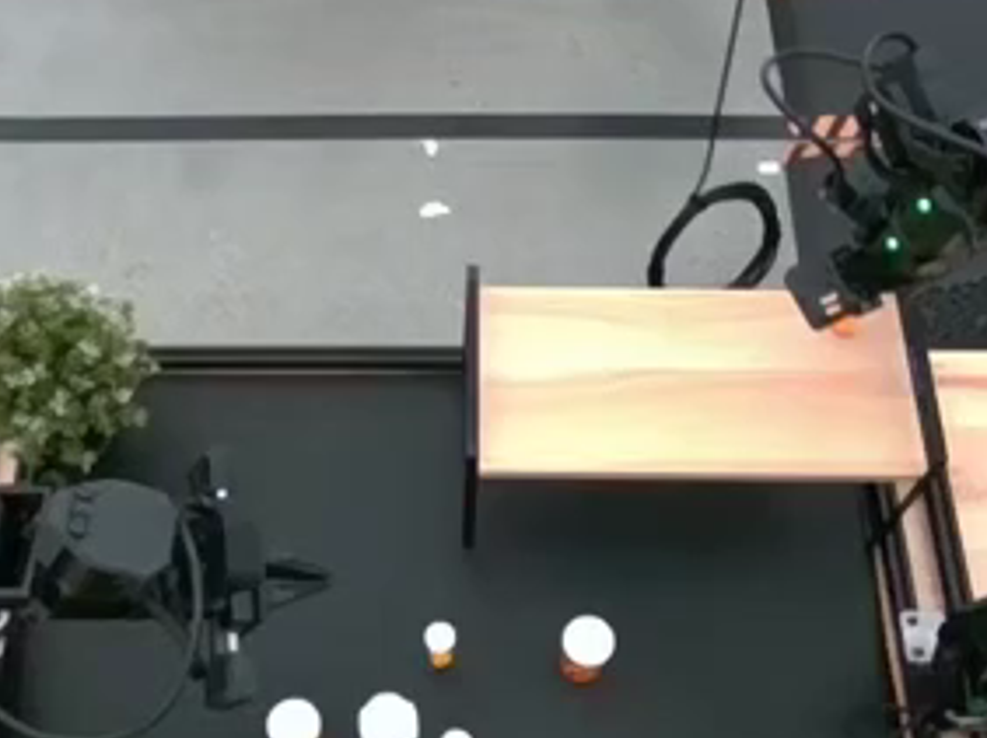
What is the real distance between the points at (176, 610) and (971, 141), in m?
0.61
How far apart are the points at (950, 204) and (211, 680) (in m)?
0.62
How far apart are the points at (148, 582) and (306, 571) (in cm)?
12.5
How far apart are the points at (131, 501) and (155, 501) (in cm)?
1.5
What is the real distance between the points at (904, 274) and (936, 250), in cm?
4.7
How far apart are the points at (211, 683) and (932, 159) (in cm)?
60.9
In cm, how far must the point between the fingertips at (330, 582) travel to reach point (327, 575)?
0.9
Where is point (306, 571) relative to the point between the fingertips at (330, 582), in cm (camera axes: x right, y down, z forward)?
-1.6, -0.9, -1.9
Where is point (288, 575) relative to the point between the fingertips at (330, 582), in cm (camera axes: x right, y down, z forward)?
-3.0, -0.6, -1.1
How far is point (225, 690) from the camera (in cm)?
74.4
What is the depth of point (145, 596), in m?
0.74
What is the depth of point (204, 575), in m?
0.72
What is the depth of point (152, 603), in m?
0.74
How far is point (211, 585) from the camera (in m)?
0.72
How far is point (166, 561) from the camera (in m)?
0.74
